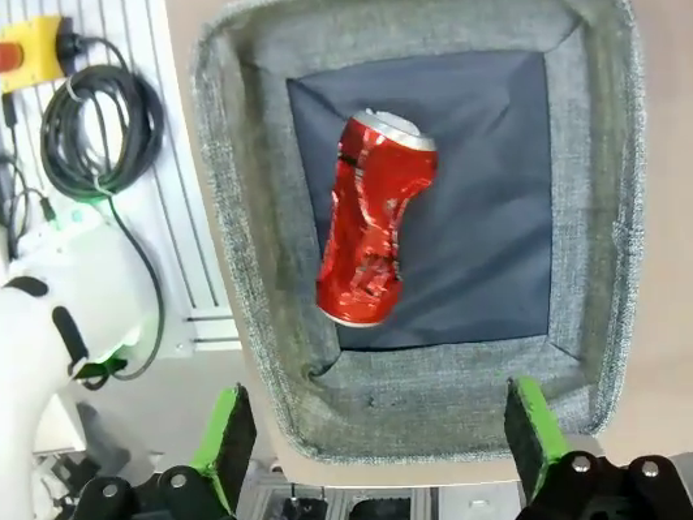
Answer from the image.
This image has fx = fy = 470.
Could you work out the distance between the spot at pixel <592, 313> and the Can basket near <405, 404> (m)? About 0.151 m.
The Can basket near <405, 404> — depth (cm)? Somewhere near 34.0 cm.
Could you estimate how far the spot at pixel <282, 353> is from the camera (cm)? Close to 30.5 cm.
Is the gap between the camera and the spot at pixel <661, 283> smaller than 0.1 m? no
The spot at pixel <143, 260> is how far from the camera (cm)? Maybe 50.5 cm.
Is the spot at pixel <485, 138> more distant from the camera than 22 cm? yes
